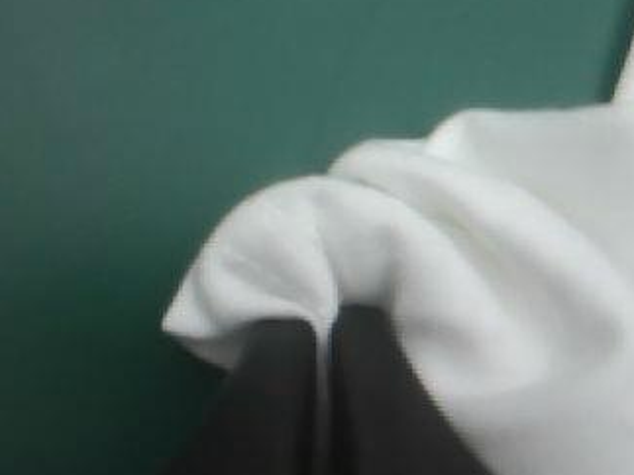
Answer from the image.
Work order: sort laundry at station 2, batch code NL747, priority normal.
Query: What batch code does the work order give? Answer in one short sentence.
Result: The batch code is NL747.
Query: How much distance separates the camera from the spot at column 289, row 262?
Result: It's 11.6 centimetres away.
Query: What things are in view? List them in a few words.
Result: White cloth, black gripper fingers, green surface
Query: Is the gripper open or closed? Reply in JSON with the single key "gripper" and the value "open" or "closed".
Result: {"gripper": "closed"}
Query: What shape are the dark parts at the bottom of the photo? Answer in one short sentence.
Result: They taper, getting narrower toward their blunt upper ends.
